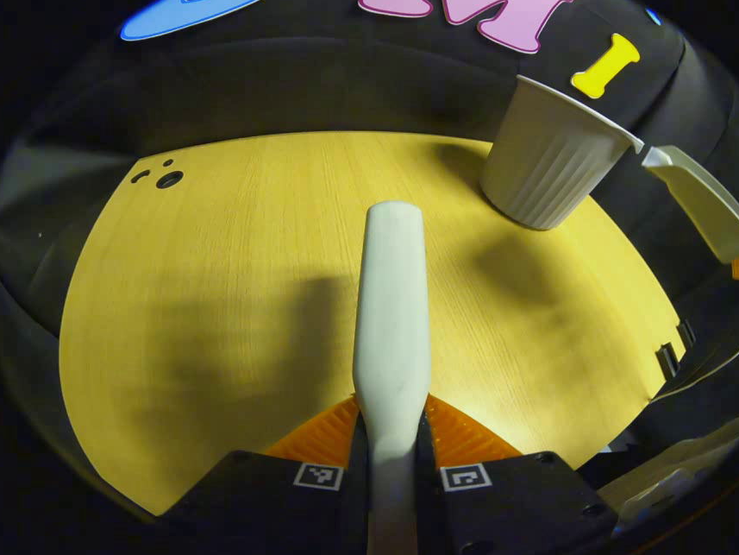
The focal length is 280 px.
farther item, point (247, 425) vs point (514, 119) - point (514, 119)
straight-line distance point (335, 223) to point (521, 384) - 28 centimeters
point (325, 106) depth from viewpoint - 39 centimeters
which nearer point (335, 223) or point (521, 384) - point (521, 384)
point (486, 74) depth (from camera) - 35 centimeters
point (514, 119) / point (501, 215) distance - 16 centimeters
